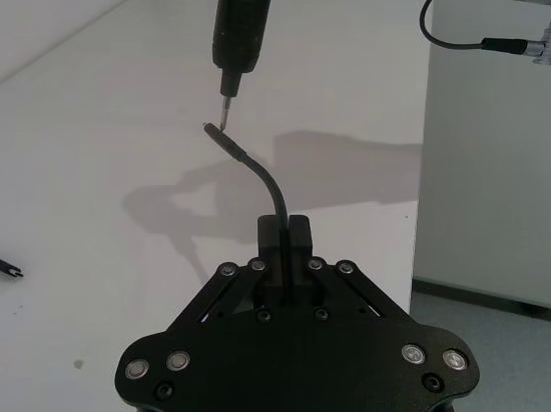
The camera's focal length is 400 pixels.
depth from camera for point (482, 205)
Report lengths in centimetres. about 95.6cm
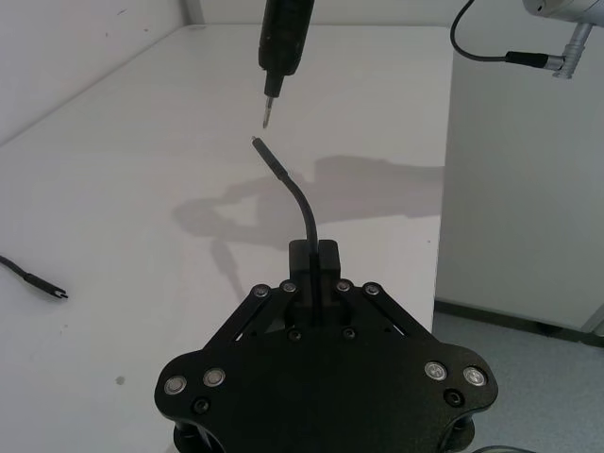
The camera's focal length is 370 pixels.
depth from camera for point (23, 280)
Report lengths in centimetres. about 30.1cm
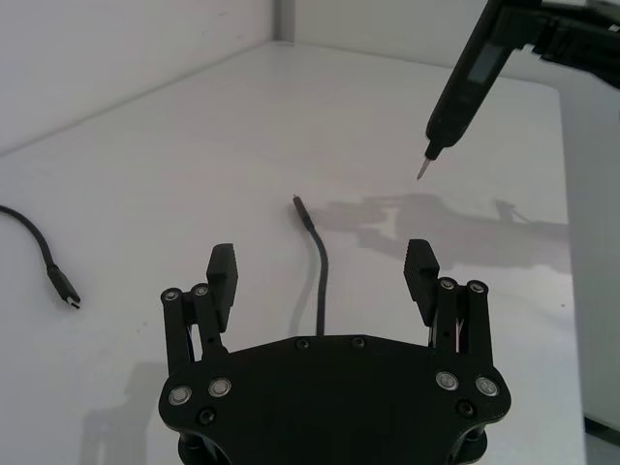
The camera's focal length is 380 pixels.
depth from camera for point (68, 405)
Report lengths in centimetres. about 20.8cm
